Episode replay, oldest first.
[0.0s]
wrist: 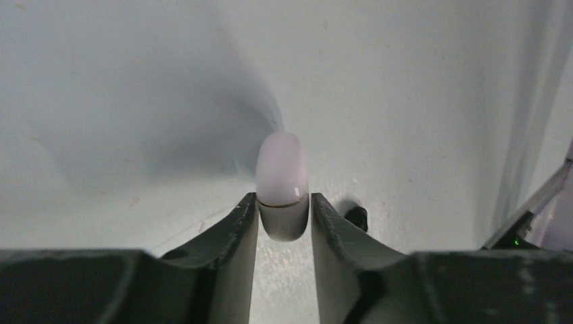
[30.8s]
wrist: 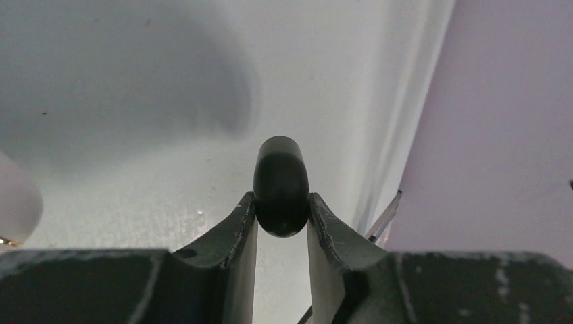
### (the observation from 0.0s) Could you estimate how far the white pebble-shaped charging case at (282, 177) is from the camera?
roughly 12.7 centimeters

